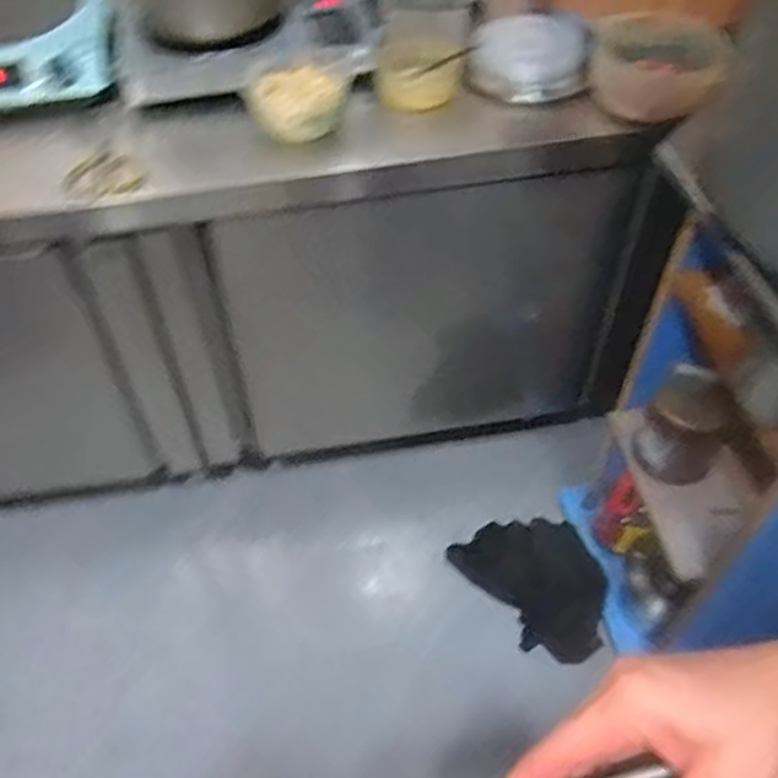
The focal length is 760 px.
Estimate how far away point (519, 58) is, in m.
1.079
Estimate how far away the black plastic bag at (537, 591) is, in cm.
142.6
